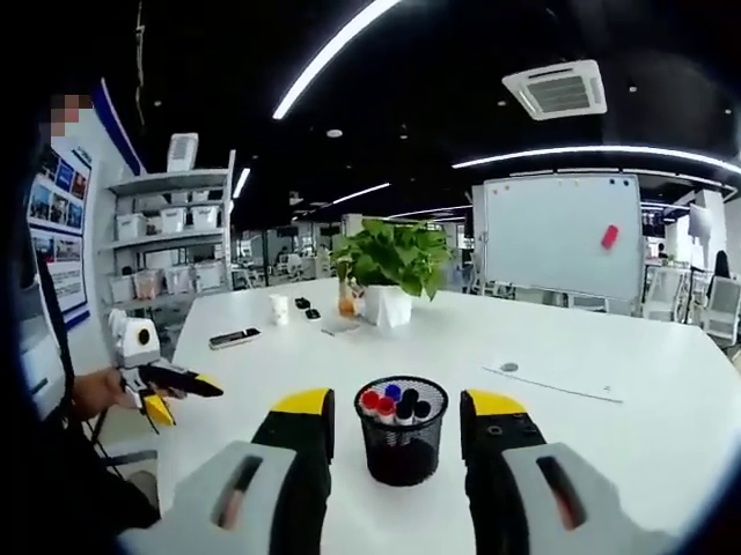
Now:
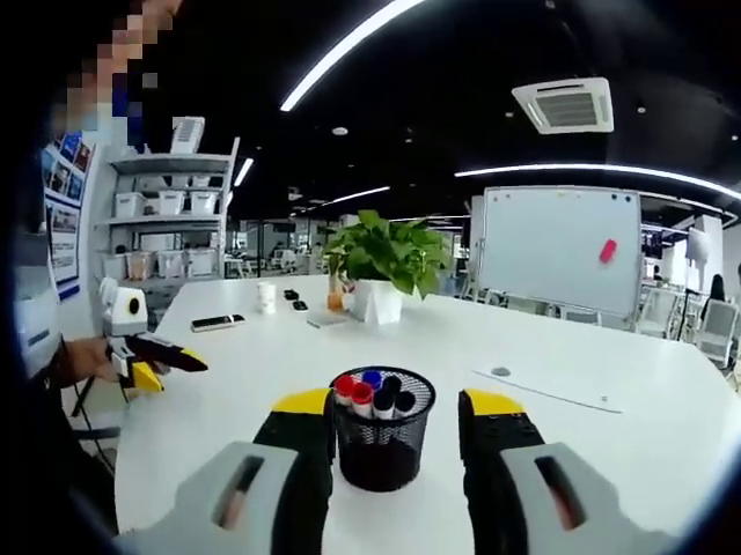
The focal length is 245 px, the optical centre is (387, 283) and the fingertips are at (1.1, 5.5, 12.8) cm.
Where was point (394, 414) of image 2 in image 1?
[413, 420]
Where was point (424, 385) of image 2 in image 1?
[437, 391]
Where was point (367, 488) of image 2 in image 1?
[392, 483]
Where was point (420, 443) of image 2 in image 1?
[437, 442]
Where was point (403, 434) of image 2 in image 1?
[422, 435]
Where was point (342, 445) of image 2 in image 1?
[368, 447]
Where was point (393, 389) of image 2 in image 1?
[411, 400]
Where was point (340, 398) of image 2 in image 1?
[367, 410]
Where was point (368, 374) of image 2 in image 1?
[389, 388]
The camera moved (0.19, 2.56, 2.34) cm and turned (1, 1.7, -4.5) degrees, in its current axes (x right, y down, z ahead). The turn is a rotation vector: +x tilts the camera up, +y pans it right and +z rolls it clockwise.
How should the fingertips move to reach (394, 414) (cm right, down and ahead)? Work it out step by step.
Match in image 1: (413, 420)
Lens distortion: too large to triangulate
Depth by eye ≈ 15.2 cm
Right of the camera ≈ 0.5 cm
Down from the camera ≈ 9.1 cm
From the fingertips = (right, down, depth) - fingertips = (0.5, 9.1, 15.2) - (1.1, 5.5, 12.8) = (-0.6, 3.6, 2.4) cm
Between the fingers? no
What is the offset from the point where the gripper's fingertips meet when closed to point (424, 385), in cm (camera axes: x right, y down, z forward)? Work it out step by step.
Match in image 1: (437, 391)
Lens distortion: too large to triangulate
Depth by eye ≈ 20.1 cm
Right of the camera ≈ 3.3 cm
Down from the camera ≈ 9.0 cm
From the fingertips = (right, down, depth) - fingertips = (3.3, 9.0, 20.1) - (1.1, 5.5, 12.8) = (2.2, 3.5, 7.3) cm
Between the fingers? no
